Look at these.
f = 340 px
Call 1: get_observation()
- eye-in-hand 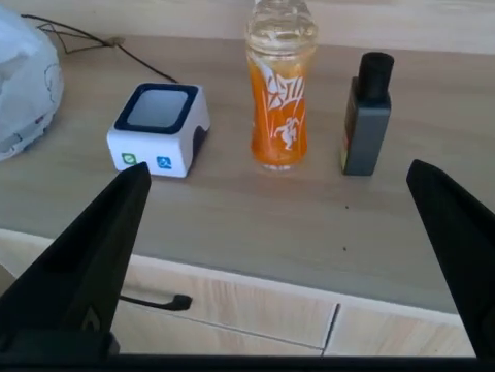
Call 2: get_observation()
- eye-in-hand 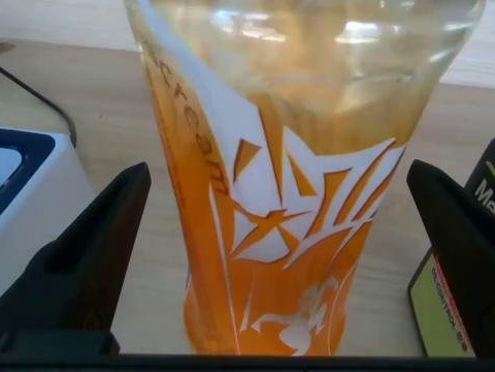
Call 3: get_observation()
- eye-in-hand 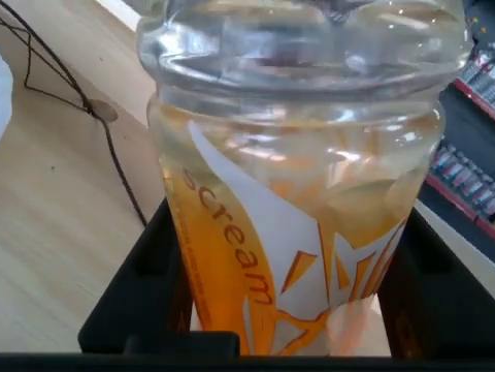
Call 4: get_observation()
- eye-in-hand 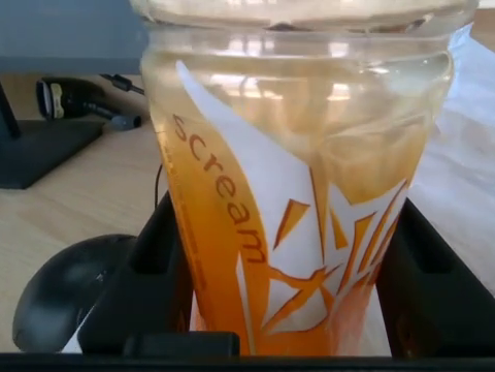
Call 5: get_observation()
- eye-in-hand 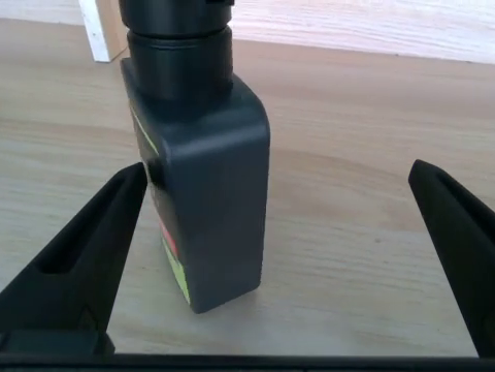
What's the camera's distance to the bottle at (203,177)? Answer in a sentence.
It's 10.2 centimetres away.

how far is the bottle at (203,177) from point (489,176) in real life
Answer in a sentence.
My estimate is 23.2 centimetres.

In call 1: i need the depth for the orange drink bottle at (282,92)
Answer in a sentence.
I'd estimate 32.7 centimetres.

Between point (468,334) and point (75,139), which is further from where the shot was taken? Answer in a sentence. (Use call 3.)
Point (75,139) is the more distant one.

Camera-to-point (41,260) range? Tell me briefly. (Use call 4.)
Approximately 26.0 centimetres.

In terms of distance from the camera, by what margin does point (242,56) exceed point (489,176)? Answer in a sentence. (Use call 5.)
It's 12.1 centimetres deeper.

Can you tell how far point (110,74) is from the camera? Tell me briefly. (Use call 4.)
Depth: 33.4 centimetres.

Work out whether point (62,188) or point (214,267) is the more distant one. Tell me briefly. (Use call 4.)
Point (62,188), I'd say.

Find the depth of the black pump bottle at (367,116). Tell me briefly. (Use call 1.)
Depth: 33.4 centimetres.

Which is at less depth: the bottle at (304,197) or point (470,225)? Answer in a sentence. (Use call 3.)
That would be the bottle at (304,197).

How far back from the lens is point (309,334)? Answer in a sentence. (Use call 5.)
The depth is 15.0 centimetres.

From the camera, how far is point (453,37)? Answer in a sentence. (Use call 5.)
The camera is 35.0 centimetres from point (453,37).

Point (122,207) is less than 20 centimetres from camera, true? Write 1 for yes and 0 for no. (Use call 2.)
1

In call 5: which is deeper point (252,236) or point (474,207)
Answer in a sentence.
That would be point (252,236).

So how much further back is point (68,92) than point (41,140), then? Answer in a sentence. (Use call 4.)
It's 7.0 centimetres deeper.

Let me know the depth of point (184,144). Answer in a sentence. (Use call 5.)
Point (184,144) sits about 9.5 centimetres away.

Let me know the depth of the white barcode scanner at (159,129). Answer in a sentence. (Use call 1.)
It's about 39.3 centimetres away.

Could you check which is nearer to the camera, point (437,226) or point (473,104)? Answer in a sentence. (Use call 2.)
Point (437,226) is closest.

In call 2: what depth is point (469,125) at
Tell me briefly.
Looks like 31.3 centimetres.

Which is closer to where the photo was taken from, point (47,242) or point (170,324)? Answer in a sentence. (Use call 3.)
The closer one is point (170,324).

